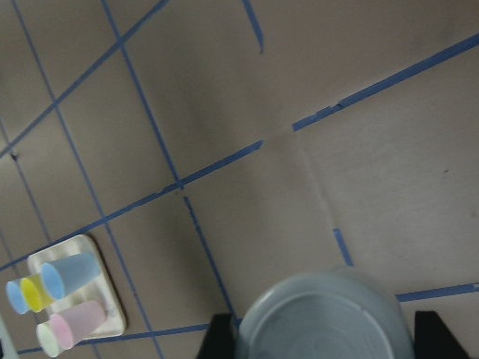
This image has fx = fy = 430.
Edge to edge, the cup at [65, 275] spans 2.5 inches.
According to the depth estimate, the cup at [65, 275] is 32.0 inches from the camera.
